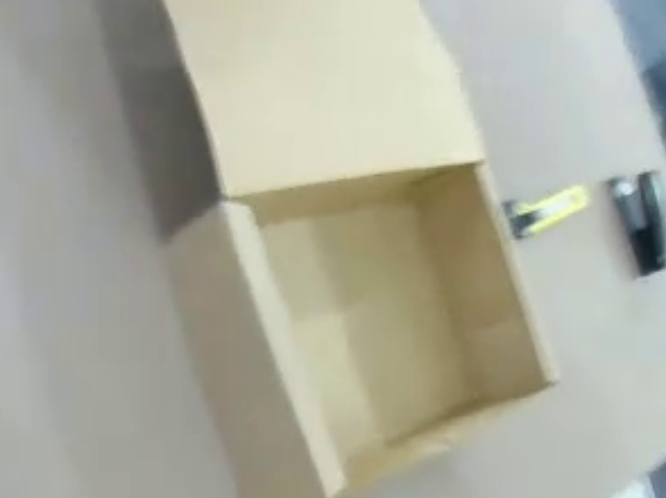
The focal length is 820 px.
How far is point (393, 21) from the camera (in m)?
0.567
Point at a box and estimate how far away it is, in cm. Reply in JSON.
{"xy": [352, 295], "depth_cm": 60.6}
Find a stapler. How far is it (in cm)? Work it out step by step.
Pixel: (639, 193)
Edge pixels: (633, 180), (663, 268)
Apparent size = √((663 - 633)² + (268 - 180)²) = 93 px
True size ≈ 11.0 cm
Distance from the camera = focal length · true size / apparent size = 820 · 11.0 / 93 = 97.0 cm
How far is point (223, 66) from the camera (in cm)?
44.7
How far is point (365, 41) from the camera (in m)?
0.542
